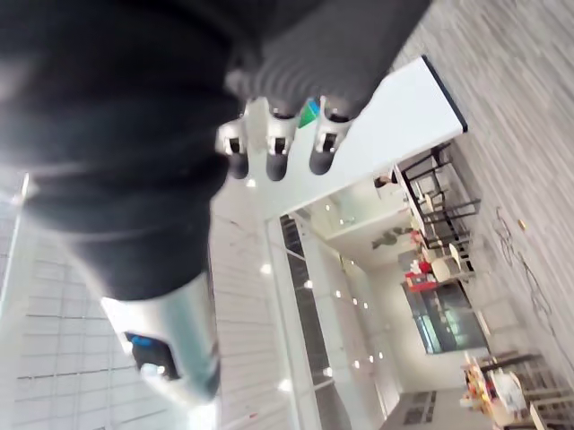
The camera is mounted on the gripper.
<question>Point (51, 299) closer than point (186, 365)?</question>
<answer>no</answer>
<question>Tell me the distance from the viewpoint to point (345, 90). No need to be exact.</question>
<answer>The camera is 7 cm from point (345, 90).</answer>
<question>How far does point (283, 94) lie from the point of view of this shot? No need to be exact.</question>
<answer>Maybe 7 cm.</answer>
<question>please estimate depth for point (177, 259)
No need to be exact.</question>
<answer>Approximately 6 cm.</answer>
